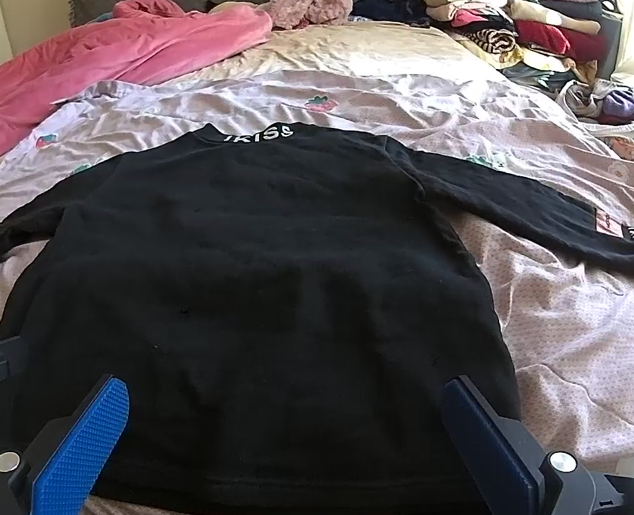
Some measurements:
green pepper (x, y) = green pepper not found
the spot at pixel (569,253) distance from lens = 31 cm
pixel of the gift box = no gift box in this image
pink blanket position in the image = (39,100)
